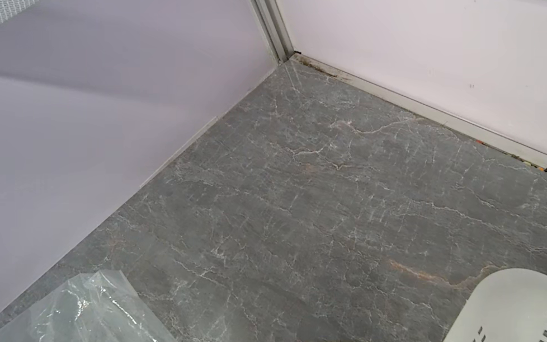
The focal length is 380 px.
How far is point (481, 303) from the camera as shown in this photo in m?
0.247

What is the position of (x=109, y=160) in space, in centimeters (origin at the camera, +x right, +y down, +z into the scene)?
(-25.3, -1.3, 65.8)

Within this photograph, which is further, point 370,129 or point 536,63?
point 370,129

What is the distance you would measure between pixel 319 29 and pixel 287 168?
244mm

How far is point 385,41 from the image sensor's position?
534mm

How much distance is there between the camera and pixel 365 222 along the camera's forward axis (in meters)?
0.447

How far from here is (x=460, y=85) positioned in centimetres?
46.4

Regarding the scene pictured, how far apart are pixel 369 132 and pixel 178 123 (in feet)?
1.136

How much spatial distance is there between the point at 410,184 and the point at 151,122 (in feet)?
1.451

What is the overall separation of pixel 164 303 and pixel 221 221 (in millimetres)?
119

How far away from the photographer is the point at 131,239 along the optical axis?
0.587 metres

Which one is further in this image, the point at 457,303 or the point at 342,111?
the point at 342,111

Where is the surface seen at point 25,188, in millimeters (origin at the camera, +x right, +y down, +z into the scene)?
(-343, 27, 606)

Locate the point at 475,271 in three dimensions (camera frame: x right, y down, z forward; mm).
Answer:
(212, 98, 357)

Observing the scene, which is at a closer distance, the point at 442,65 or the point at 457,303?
the point at 457,303

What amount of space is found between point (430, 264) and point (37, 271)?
0.593m

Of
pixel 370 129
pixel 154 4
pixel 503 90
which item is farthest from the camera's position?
pixel 154 4

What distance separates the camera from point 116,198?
26.81 inches

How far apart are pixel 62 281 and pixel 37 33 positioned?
0.314 m

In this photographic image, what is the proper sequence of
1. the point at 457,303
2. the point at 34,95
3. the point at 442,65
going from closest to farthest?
the point at 457,303 → the point at 442,65 → the point at 34,95

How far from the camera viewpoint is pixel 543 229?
354 mm

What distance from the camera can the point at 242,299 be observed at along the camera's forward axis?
451mm

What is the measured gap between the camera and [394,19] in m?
0.491
